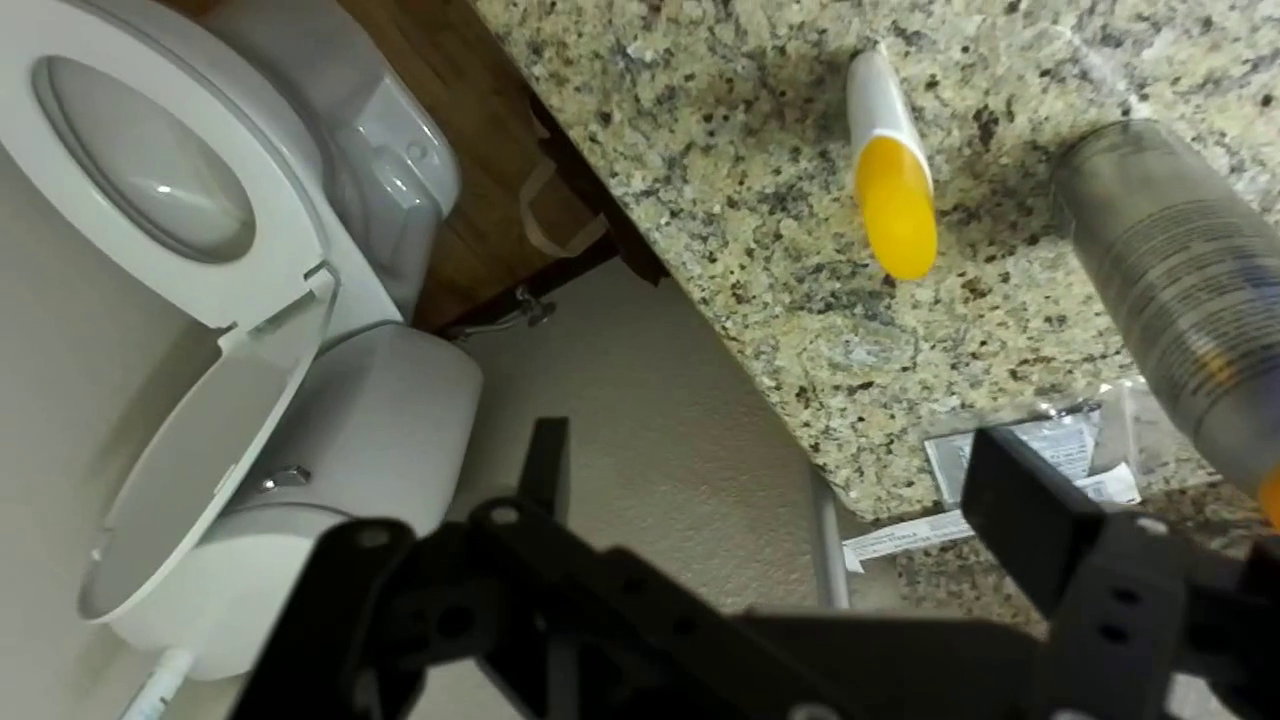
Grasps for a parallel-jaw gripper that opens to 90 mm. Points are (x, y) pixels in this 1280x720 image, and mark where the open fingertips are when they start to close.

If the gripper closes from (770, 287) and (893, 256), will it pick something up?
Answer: No

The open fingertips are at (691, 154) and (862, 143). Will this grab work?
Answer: No

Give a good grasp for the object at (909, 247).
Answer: [[820, 194], [965, 177]]

